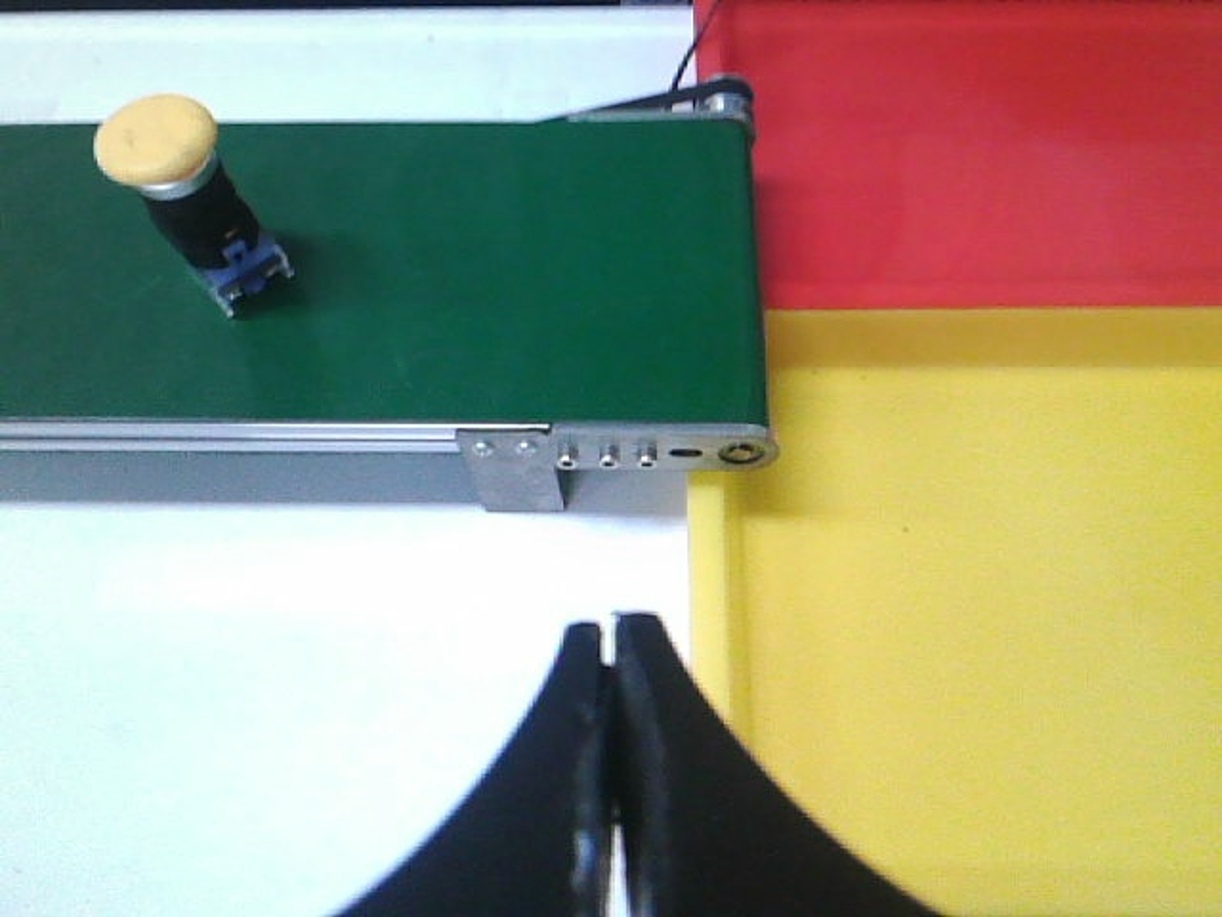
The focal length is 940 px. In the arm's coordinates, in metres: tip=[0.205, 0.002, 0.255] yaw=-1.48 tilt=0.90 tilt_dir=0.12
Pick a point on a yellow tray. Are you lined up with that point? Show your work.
Yellow tray: at (974, 633)
Going straight down, the gripper lands at: (659, 891)
Offset right in the picture: about 0.122 m
Offset up in the picture: about 0.086 m
Picture right, in the arm's axes = (cos(yaw), sin(yaw)) = (cos(-1.48), sin(-1.48)) = (0.091, -0.996)
Picture up, in the arm's axes = (-sin(yaw), cos(yaw)) = (0.996, 0.091)
Move = offset right * picture right + offset up * picture up = 0.122 * (0.091, -0.996) + 0.086 * (0.996, 0.091) = (0.097, -0.114) m
New position = tip + move = (0.205, 0.002) + (0.097, -0.114) = (0.302, -0.112) m
Length of the move = sqrt(0.097^2 + (-0.114)^2) = 0.150 m
Lined up (within 0.02 m)? 0.150 >= 0.02, so no
